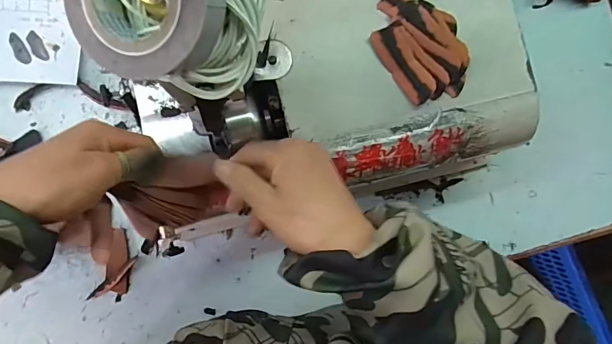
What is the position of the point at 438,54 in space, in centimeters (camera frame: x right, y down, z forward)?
(11.2, -9.9, 36.1)

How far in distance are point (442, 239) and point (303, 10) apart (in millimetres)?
222

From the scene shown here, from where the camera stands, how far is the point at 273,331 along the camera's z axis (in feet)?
1.274

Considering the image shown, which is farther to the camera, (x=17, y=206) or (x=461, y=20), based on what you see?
(x=461, y=20)

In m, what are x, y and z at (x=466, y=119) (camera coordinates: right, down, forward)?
(0.140, -0.046, 0.376)

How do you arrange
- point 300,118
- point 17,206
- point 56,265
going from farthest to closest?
1. point 56,265
2. point 300,118
3. point 17,206

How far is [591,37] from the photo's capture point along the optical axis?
1.791ft

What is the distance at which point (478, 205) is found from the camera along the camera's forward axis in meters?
0.521

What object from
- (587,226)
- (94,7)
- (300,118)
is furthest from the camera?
(587,226)

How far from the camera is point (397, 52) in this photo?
14.42 inches

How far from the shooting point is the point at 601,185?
542 millimetres

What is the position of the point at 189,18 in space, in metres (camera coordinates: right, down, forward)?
(-0.043, -0.056, 0.153)

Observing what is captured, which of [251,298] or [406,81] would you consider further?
[251,298]

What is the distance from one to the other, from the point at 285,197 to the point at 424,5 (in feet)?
0.700

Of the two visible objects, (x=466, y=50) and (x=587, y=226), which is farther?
(x=587, y=226)

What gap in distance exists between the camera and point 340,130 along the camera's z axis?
367 millimetres

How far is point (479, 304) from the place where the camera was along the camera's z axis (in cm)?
29.4

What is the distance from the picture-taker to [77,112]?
0.491 m

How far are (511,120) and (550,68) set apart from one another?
0.223 m

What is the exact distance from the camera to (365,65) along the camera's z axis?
0.369 meters

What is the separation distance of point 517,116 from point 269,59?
22.4 cm

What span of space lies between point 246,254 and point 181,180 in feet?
0.633

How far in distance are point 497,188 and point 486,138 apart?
0.540ft
